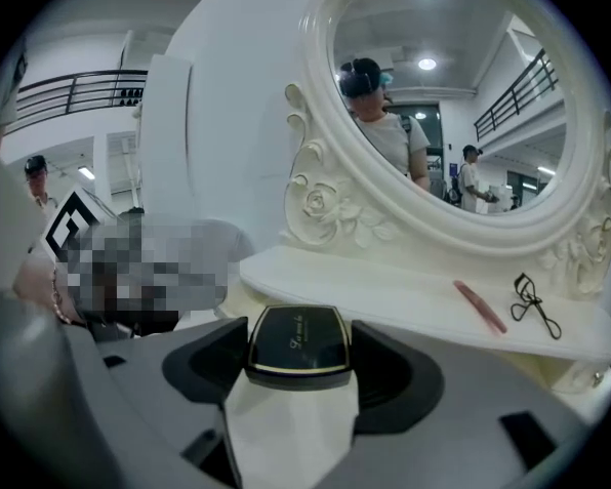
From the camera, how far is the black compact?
Relative to the camera, the black compact sits at a depth of 9.6 centimetres.
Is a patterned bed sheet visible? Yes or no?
No
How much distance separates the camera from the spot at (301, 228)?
In camera coordinates, the spot at (301, 228) has a depth of 30.1 centimetres.
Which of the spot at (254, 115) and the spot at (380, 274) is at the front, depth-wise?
Between the spot at (254, 115) and the spot at (380, 274), the one more in the foreground is the spot at (380, 274).
